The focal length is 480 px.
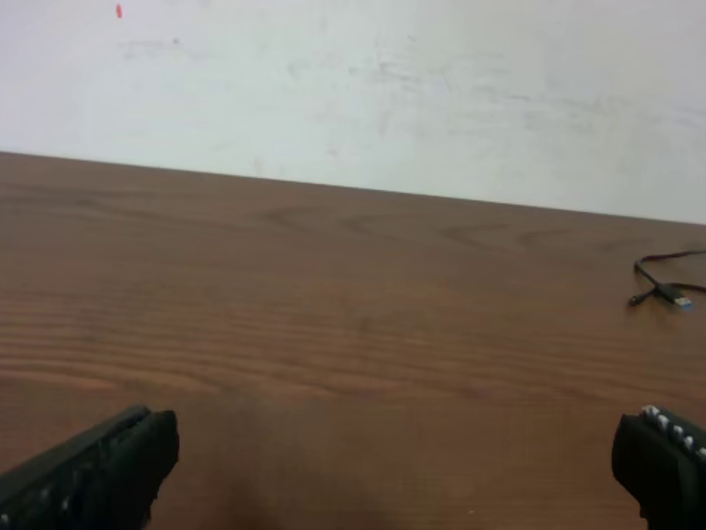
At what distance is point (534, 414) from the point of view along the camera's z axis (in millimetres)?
316

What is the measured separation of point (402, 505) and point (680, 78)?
1.864ft

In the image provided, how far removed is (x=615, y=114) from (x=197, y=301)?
1.671 ft

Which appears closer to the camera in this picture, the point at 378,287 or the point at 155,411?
the point at 155,411

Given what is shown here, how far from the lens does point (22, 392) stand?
11.63 inches

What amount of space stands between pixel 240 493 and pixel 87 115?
1.489 feet

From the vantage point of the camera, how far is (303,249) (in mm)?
459

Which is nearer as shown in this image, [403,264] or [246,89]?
[403,264]

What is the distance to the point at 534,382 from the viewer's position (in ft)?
1.123

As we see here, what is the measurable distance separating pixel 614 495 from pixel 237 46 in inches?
20.03

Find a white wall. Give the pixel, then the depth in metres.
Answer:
(396,89), 0.527 metres

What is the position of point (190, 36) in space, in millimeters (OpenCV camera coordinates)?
(-162, -230, 495)

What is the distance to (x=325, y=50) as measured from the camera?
50.6cm

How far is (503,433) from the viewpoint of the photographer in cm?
30.0

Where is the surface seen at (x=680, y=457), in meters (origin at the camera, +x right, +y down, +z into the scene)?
(0.055, 0.032, 0.075)

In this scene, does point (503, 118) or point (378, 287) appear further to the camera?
point (503, 118)

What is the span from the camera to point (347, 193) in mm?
572

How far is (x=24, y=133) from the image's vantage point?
0.545m
